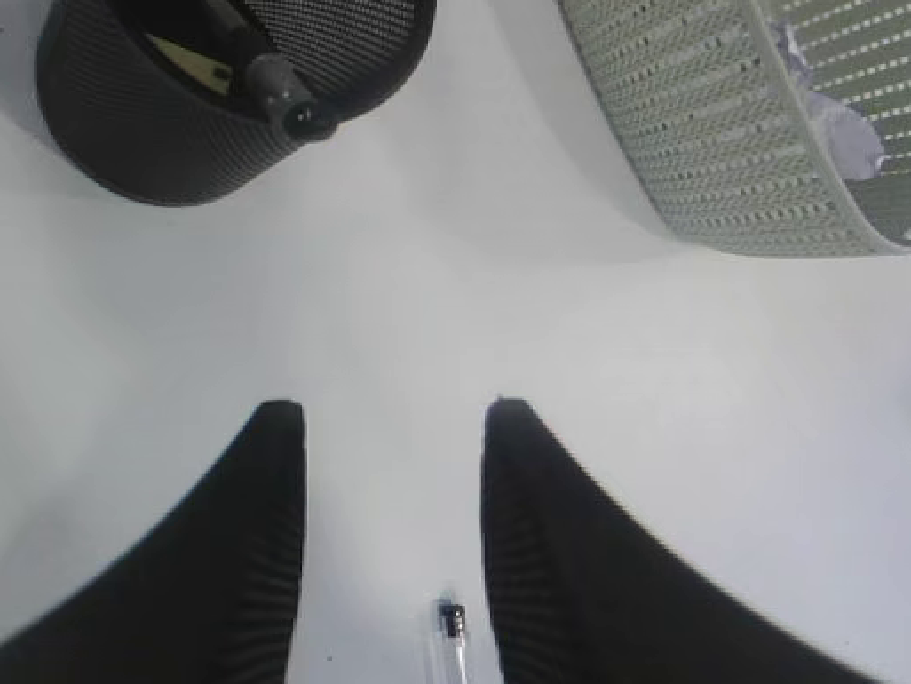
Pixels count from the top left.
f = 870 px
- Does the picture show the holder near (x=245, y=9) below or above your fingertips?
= above
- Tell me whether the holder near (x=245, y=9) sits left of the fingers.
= yes
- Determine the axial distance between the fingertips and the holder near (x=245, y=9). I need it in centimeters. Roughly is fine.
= 17
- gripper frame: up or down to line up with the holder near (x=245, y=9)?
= up
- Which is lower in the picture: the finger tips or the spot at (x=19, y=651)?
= the spot at (x=19, y=651)
